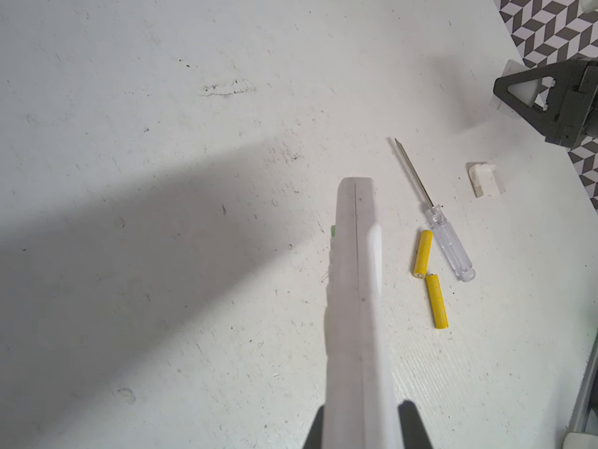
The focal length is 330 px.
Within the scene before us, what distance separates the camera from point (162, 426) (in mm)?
193

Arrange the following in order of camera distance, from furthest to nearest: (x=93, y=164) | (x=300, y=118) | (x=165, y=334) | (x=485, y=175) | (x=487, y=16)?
(x=487, y=16), (x=485, y=175), (x=300, y=118), (x=93, y=164), (x=165, y=334)

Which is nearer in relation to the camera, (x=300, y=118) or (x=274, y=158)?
(x=274, y=158)

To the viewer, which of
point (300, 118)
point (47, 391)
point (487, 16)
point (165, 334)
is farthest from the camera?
point (487, 16)

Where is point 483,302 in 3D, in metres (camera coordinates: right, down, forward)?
(0.201, 0.078, 0.337)

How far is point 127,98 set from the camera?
267 mm

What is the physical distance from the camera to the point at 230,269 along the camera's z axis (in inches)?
9.63

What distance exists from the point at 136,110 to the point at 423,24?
425mm

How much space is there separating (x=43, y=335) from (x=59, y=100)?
0.463 ft

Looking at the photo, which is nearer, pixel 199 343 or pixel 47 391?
pixel 47 391

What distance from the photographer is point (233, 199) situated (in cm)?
26.9

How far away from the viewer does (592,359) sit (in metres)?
0.373

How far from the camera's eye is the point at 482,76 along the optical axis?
0.555 metres

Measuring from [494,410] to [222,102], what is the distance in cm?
35.2

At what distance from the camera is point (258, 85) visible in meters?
0.325

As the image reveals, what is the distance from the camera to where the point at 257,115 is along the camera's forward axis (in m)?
0.312

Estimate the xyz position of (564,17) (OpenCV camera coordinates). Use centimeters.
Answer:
(47.0, -34.6, 53.2)

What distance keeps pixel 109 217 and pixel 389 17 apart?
41.5 cm

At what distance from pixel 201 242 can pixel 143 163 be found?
6.5cm

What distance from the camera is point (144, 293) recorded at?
8.59 inches

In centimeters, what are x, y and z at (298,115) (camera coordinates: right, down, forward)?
(0.4, -9.8, 33.3)

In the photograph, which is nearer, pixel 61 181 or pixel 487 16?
pixel 61 181

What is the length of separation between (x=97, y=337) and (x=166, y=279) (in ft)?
0.145
